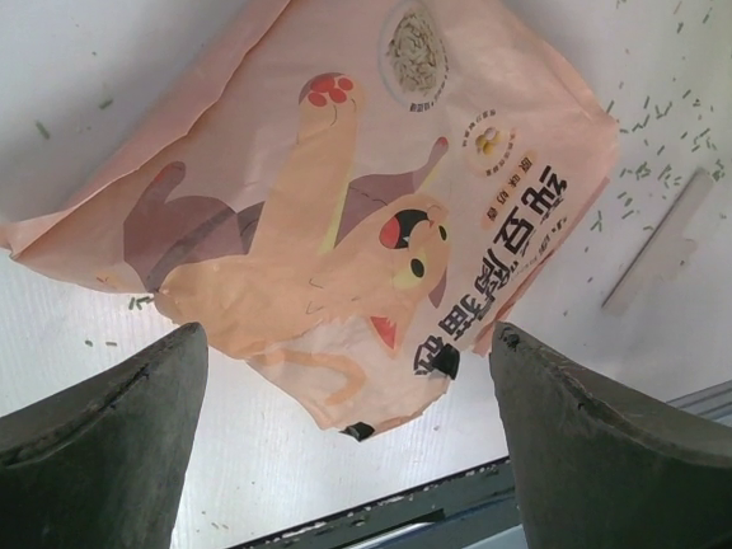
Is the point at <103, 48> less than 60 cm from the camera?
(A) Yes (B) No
A
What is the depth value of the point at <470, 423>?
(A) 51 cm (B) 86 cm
A
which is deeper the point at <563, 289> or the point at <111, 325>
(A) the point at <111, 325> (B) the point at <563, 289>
B
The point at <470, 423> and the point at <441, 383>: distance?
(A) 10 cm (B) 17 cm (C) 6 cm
B
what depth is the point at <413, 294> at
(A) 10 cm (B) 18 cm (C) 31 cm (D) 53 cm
C
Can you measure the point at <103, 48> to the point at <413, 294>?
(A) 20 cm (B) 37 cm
A
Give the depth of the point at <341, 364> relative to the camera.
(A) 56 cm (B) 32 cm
B
